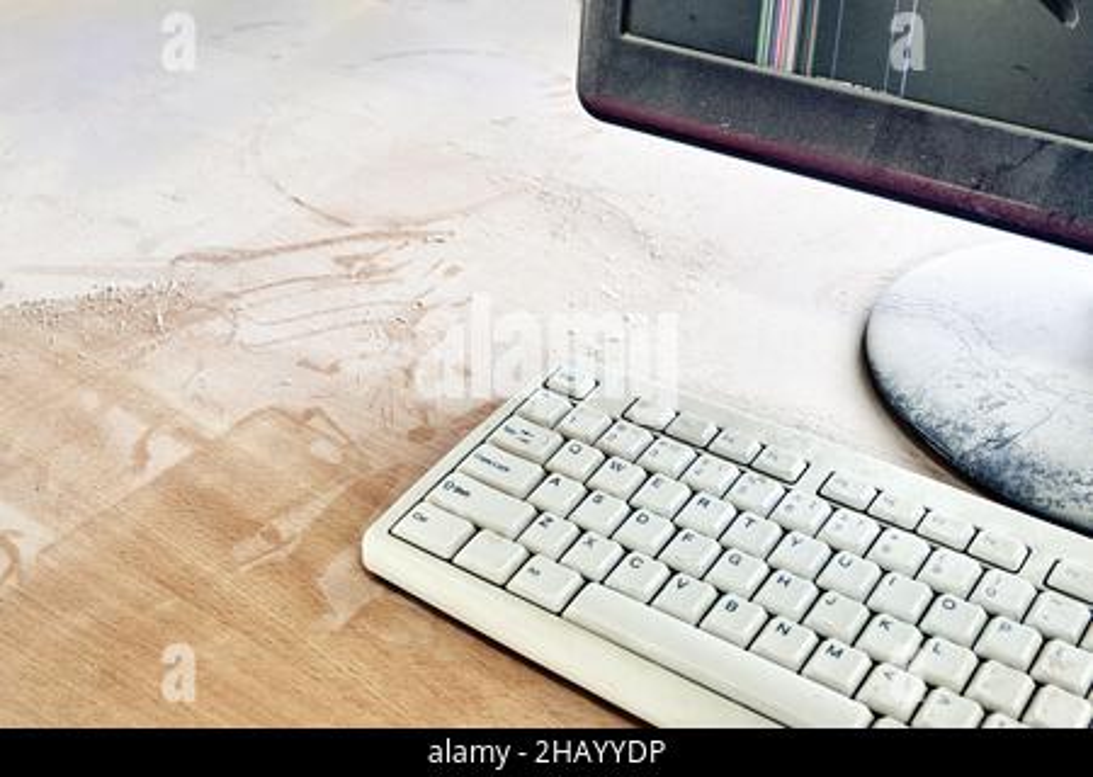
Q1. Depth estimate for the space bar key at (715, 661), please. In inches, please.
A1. around 31.1 in

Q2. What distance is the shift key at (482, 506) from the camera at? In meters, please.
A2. around 0.850 m

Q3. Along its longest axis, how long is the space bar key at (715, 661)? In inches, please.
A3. around 4.4 in

